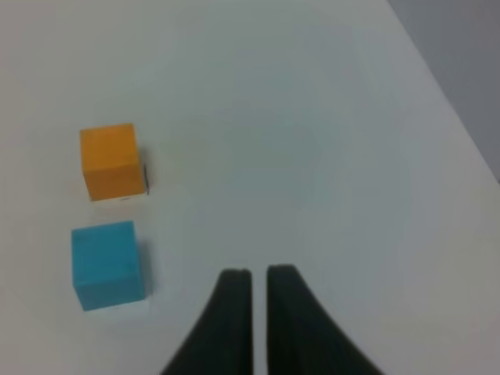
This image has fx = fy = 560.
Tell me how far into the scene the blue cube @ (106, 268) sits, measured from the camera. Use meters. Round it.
~0.36 m
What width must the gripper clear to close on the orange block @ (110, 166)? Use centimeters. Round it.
~4 cm
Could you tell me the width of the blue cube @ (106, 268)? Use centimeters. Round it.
~4 cm
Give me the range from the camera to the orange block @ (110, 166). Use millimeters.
~410 mm
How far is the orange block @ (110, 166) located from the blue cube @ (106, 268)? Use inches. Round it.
~3 in
